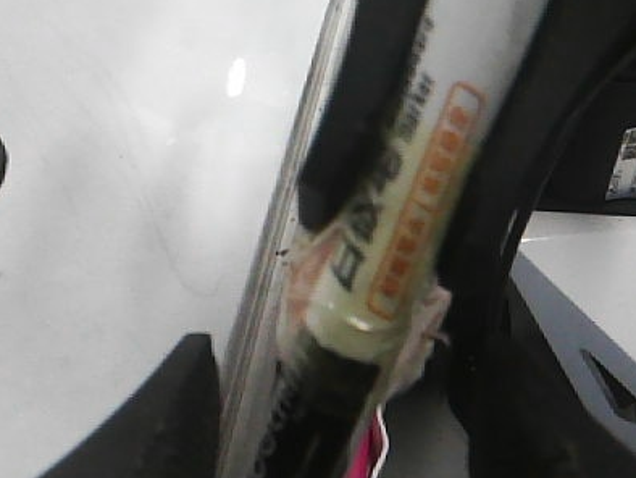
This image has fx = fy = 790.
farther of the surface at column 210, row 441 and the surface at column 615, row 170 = surface at column 615, row 170
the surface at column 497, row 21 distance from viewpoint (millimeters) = 107
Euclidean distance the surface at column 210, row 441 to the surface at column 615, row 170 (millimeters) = 402
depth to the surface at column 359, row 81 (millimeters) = 114
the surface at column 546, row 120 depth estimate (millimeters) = 120
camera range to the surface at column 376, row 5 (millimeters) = 114
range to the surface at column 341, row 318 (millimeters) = 118
